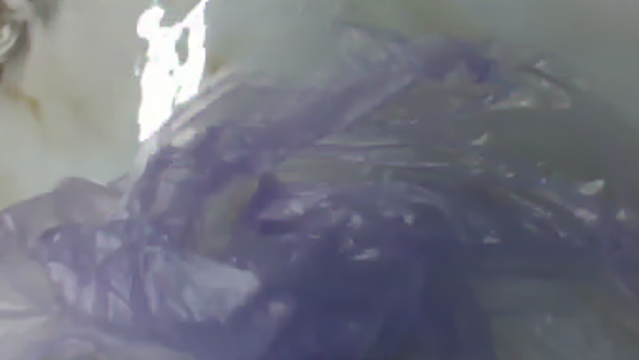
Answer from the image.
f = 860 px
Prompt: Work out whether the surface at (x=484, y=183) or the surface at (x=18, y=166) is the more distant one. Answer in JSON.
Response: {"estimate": "surface at (x=18, y=166)"}

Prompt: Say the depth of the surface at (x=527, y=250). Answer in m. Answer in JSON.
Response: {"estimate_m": 0.327}

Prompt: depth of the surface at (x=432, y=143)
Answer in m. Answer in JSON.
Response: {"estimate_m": 0.343}

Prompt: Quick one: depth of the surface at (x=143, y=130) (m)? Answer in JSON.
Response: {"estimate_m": 0.423}

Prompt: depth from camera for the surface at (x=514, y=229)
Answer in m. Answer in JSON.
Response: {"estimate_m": 0.328}

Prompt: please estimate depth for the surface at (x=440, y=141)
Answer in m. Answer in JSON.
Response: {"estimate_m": 0.344}

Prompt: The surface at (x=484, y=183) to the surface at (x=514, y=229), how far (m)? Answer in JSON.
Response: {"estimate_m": 0.021}

